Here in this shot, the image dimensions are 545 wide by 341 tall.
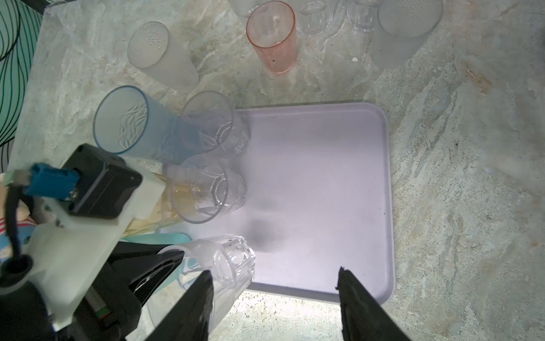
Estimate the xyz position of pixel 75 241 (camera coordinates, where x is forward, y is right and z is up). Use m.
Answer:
(0.124, -0.116, -0.039)

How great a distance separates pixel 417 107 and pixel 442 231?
16.6 cm

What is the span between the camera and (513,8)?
29.1 cm

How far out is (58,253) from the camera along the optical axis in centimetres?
12.4

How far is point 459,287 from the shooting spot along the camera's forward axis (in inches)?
10.38

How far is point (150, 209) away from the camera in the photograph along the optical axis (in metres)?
0.144

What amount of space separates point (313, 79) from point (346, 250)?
0.260 metres

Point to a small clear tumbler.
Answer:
(226, 262)

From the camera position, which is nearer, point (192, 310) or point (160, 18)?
point (192, 310)

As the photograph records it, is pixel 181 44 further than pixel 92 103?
No

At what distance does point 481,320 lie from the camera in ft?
0.836

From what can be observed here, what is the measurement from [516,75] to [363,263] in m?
0.325

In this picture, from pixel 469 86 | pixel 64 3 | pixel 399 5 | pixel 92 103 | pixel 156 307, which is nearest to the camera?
pixel 399 5

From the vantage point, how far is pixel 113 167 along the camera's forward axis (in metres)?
0.116

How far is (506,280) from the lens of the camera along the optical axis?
0.254 meters

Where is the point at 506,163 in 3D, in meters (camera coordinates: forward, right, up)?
(0.268, 0.309, 0.008)

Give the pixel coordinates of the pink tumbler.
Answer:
(272, 37)

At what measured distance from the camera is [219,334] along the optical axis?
32.8 centimetres

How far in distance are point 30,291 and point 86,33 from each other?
2.060ft

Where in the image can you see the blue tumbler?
(131, 132)
